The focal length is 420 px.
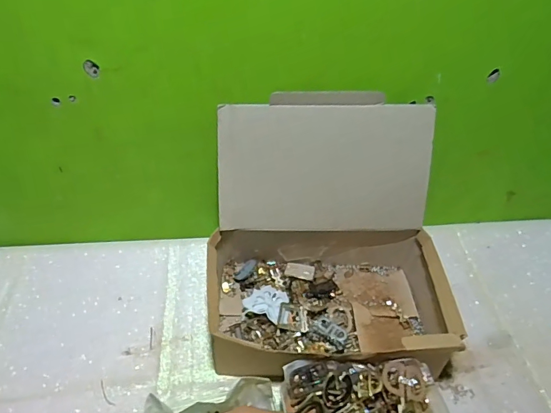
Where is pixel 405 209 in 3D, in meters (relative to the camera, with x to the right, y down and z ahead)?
(0.197, 0.005, 0.659)

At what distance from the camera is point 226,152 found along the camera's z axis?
62.5 centimetres

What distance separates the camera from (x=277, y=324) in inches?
24.64

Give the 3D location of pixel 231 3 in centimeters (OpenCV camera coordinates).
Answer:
(-5.4, -24.6, 51.1)

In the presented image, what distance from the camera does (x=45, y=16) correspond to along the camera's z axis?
0.490 m

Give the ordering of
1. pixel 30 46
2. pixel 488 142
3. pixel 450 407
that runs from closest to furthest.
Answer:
pixel 30 46 < pixel 450 407 < pixel 488 142

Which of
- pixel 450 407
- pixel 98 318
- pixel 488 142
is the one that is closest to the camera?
pixel 450 407

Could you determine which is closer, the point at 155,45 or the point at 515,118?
the point at 155,45

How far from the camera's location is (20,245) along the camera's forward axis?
29.33 inches

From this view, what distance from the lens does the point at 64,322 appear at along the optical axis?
0.638 m

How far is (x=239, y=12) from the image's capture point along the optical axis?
0.521m

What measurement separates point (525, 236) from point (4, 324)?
2.901ft

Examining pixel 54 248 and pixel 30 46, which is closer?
pixel 30 46

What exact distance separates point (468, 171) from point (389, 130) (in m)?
0.234

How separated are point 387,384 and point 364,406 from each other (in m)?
0.040

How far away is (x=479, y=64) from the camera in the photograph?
65.0 cm

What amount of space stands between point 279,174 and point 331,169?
3.12 inches

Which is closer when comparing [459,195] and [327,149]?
[327,149]

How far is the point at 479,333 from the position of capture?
2.142ft

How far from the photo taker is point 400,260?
734mm

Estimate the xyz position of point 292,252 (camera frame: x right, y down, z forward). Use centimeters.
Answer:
(2.7, 7.8, 71.4)

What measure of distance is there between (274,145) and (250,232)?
0.476 feet

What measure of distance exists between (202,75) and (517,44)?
1.488ft
